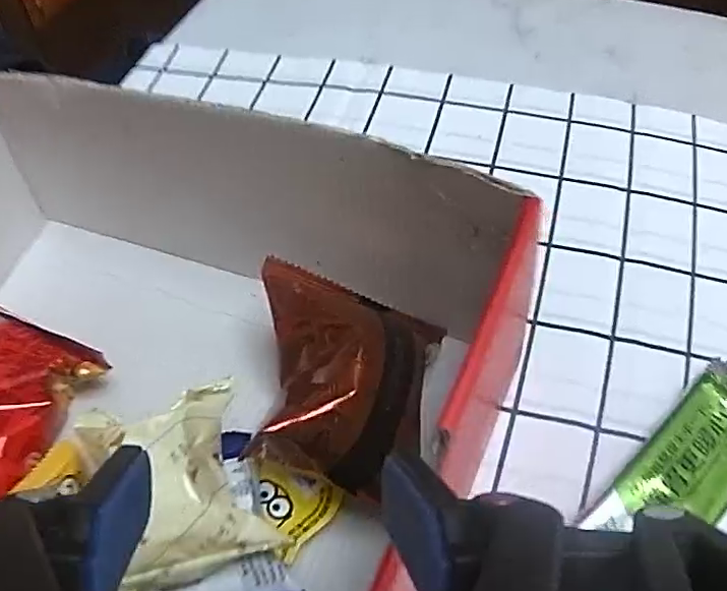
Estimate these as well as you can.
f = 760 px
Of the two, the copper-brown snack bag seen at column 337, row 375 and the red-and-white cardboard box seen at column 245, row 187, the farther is the red-and-white cardboard box.
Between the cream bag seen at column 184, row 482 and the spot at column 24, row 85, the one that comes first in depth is the cream bag seen at column 184, row 482.
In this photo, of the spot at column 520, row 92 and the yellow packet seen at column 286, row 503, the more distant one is the spot at column 520, row 92.
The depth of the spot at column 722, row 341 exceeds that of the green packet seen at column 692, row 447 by 4.8 centimetres.
